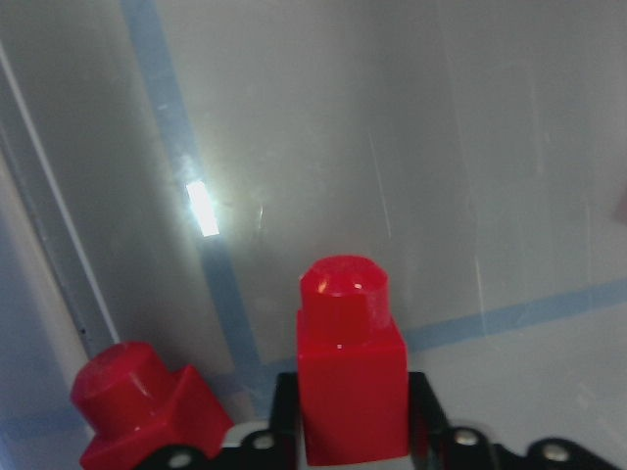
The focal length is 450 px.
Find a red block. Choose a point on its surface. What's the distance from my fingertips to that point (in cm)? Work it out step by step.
Where the fingertips would meet: pixel (351, 399), depth ≈ 16.0 cm
Red block: pixel (354, 387), depth ≈ 13.0 cm
Ahead = object depth - fingertip depth = 13.0 - 16.0 = -3.0 cm
Right of the fingertips ≈ -0.2 cm
Down from the fingertips ≈ -1.4 cm
Total distance = √(ahead² + right² + down²) = √((-3.0)² + (-0.2)² + (-1.4)²) = 3.3 cm
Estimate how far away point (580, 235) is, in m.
0.162
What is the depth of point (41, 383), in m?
0.165
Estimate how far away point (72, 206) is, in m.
0.149
